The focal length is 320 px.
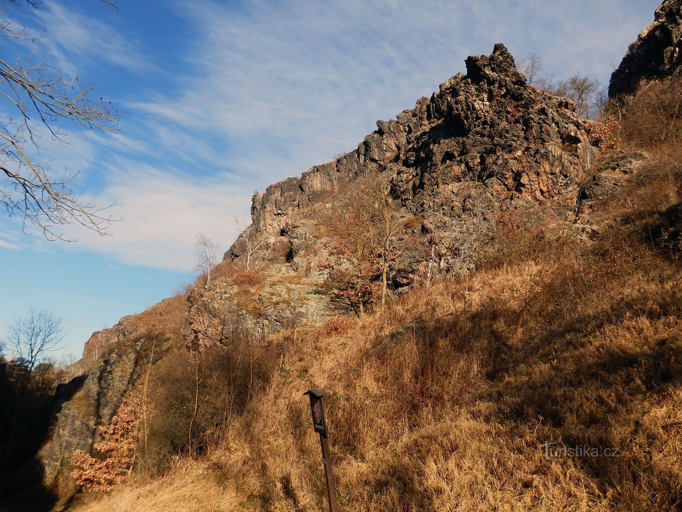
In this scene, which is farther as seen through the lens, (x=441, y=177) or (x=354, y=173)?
(x=354, y=173)

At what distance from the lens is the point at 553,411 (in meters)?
5.04

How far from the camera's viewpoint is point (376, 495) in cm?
493

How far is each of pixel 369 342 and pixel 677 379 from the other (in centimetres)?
747

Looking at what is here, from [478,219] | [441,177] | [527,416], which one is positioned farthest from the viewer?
[441,177]

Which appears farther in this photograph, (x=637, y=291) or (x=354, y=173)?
(x=354, y=173)

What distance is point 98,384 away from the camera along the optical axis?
69.6 feet

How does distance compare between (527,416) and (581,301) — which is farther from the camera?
(581,301)

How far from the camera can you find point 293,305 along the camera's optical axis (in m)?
16.5

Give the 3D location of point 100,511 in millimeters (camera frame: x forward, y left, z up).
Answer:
(8633, 6592, -6993)

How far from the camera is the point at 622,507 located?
131 inches

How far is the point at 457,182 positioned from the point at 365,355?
42.2 feet

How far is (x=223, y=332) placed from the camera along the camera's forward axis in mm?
15570

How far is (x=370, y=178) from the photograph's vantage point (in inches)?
981

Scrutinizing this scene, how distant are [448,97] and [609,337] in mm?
20150

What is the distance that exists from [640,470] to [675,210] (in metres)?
9.28

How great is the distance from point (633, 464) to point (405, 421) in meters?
3.84

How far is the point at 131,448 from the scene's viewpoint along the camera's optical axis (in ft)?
37.9

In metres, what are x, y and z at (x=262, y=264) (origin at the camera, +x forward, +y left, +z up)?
(31.88, 7.88, -0.85)

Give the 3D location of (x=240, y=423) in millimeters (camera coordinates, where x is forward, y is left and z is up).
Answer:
(9281, 2968, -4910)

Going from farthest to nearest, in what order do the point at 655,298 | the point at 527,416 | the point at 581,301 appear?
the point at 581,301
the point at 655,298
the point at 527,416

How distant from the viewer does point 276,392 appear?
32.3ft

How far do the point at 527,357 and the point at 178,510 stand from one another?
26.9 feet
